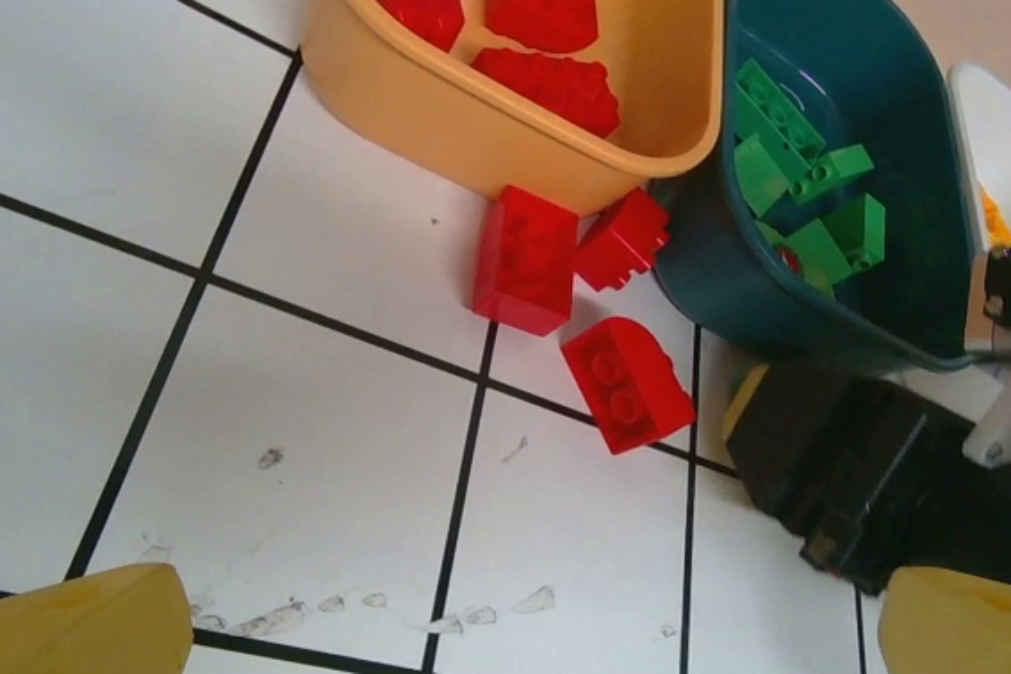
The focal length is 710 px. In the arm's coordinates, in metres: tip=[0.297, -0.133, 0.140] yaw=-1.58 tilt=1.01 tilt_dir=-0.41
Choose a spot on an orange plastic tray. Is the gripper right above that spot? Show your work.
Orange plastic tray: pixel (403, 109)
Going straight down, the gripper lands at: (286, 636)
Error right in the picture ~ 0.007 m
Error up in the picture ~ 0.166 m
Picture right, in the arm's axes = (cos(yaw), sin(yaw)) = (cos(-1.58), sin(-1.58)) = (-0.009, -1.000)
Picture up, in the arm's axes = (-sin(yaw), cos(yaw)) = (1.000, -0.009)
Move = error right * picture right + error up * picture up = 0.007 * (-0.009, -1.000) + 0.166 * (1.000, -0.009) = (0.166, -0.008) m
New position = tip + move = (0.297, -0.133) + (0.166, -0.008) = (0.463, -0.141) m
Distance to move = sqrt(0.166**2 + (-0.008)**2) = 0.166 m
Lined up (within 0.02 m)? 0.166 >= 0.02, so no
